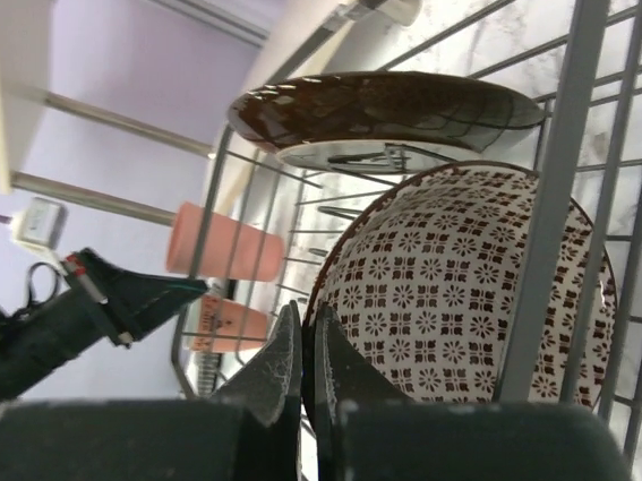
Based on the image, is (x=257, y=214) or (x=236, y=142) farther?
(x=257, y=214)

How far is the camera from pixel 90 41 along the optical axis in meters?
0.772

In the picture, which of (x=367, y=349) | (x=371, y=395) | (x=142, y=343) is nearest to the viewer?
(x=371, y=395)

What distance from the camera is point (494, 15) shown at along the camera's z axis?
30.8cm

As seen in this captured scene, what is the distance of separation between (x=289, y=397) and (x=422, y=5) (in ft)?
1.343

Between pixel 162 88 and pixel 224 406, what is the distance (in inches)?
35.27

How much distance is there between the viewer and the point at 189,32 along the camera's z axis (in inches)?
33.19

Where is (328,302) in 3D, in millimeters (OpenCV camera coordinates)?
(3, 22, 159)

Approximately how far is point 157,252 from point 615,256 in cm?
79.3

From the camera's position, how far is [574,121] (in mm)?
96

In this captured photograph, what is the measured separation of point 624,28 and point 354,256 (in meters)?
0.182

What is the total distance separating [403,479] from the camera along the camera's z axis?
0.030m

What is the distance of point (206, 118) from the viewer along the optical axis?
86.7cm

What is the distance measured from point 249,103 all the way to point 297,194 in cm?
37.0

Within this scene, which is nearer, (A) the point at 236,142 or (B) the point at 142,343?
(A) the point at 236,142

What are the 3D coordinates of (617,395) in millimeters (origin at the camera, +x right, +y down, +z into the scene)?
(122, 64, 178)

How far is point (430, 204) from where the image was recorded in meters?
0.173

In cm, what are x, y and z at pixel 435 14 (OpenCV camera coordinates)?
(9.6, -19.0, 37.6)

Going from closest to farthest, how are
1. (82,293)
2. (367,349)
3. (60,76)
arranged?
(367,349)
(82,293)
(60,76)

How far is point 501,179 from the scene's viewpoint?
0.528ft

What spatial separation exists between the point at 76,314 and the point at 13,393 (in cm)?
8.3

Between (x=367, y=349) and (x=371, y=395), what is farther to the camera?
(x=367, y=349)

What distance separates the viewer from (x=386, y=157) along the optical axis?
214mm
